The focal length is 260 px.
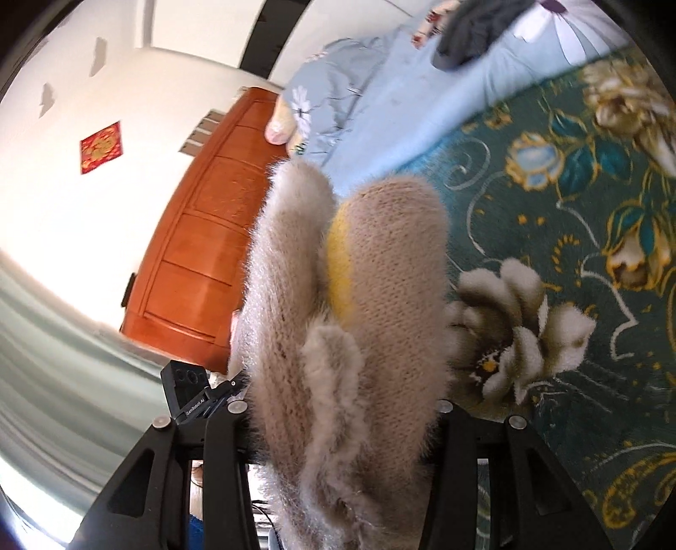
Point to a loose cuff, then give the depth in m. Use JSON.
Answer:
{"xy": [334, 423], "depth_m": 0.066}

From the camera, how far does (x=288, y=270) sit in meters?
0.083

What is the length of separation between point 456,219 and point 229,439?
0.277m

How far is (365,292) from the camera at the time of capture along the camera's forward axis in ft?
0.252

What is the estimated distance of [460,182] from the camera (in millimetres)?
261

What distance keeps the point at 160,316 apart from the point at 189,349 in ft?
0.691

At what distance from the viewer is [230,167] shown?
1184 mm

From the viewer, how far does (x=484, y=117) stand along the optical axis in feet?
0.792

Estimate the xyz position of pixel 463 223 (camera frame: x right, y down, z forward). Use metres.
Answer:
(0.133, -0.071, 0.241)

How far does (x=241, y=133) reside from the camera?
1221mm

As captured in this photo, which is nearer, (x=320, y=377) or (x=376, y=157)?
(x=320, y=377)

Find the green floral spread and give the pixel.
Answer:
[570, 211]

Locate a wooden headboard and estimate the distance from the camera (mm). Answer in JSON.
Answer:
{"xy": [199, 237], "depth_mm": 1102}

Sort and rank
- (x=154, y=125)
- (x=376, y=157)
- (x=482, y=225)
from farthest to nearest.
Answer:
(x=154, y=125) → (x=376, y=157) → (x=482, y=225)

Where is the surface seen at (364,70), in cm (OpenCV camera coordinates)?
(11.1, -88.1, 74.8)

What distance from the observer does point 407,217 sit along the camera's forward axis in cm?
7.7

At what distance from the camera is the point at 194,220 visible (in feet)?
3.602

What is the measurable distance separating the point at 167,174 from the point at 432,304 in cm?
161.7

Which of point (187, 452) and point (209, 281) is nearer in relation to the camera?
point (187, 452)

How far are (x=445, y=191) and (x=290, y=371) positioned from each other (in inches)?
11.58
